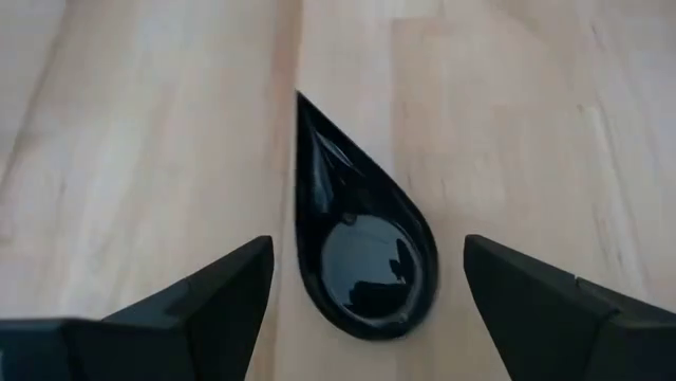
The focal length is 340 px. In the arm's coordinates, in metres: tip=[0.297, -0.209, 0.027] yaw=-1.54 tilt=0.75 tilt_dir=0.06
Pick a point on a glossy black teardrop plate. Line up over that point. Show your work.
Glossy black teardrop plate: at (359, 264)
Where the gripper would land: (367, 272)
Error right in the picture ≈ -0.003 m
Error up in the picture ≈ 0.003 m
Picture right, in the arm's axes = (cos(yaw), sin(yaw)) = (cos(-1.54), sin(-1.54)) = (0.031, -1.000)
Picture up, in the arm's axes = (-sin(yaw), cos(yaw)) = (1.000, 0.031)
Move = error right × picture right + error up × picture up = -0.003 × (0.031, -1.000) + 0.003 × (1.000, 0.031) = (0.003, 0.003) m
Goal = tip + move = (0.297, -0.209) + (0.003, 0.003) = (0.300, -0.206) m
Length of the move = √(0.003² + 0.003²) = 0.004 m
Already lined up (within 0.02 m)? 0.004 < 0.02, so yes
